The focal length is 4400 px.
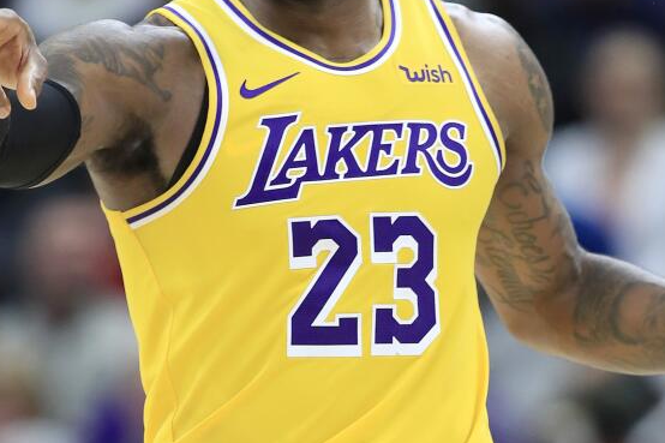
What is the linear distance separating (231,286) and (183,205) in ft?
0.67

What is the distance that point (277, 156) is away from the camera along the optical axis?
358 inches

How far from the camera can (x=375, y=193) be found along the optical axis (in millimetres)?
9242

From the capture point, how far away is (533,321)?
426 inches

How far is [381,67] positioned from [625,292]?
4.30 ft

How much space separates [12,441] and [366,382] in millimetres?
9528

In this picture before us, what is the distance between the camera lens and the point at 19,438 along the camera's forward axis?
1871 cm

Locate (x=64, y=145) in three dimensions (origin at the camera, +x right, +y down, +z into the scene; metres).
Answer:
(-0.51, -0.14, 8.37)

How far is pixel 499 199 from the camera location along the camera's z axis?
33.9 feet

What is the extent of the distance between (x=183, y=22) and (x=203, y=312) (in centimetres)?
64

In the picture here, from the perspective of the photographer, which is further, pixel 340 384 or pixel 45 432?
pixel 45 432

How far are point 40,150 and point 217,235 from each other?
907mm

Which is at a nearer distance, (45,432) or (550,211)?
(550,211)

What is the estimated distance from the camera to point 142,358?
9.66 meters

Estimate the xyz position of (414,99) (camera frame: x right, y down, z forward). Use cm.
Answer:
(18, -27, 954)

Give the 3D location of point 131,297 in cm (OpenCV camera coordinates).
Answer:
(-43, 16, 950)

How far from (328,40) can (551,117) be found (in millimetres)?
948

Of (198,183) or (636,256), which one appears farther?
(636,256)

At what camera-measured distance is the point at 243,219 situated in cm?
906

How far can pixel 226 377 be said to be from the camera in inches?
363

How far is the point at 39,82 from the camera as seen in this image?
7853 millimetres
